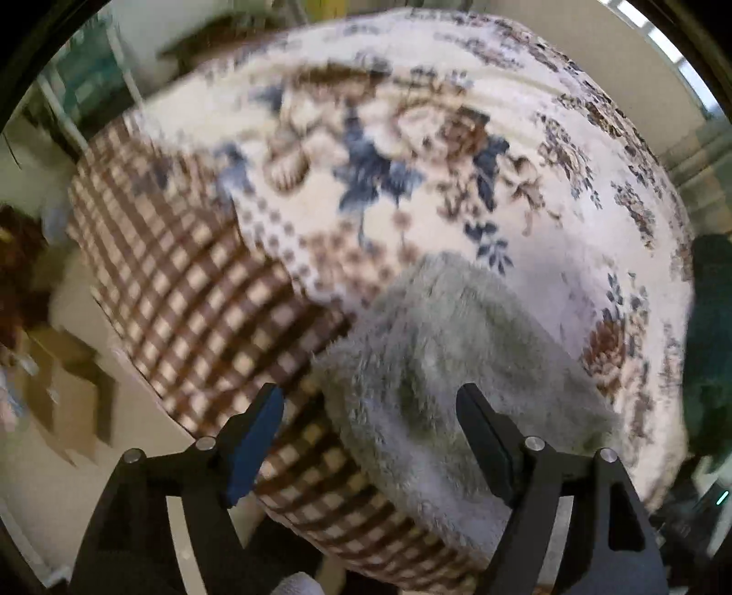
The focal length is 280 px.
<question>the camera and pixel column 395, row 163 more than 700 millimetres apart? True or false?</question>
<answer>False</answer>
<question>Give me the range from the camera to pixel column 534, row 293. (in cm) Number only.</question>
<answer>29.8</answer>
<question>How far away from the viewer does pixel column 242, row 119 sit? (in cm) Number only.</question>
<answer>27.6</answer>
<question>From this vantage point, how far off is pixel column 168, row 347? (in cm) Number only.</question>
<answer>23.4</answer>
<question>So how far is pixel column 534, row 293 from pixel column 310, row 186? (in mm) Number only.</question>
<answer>290</answer>
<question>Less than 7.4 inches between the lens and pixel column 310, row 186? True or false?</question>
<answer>False</answer>
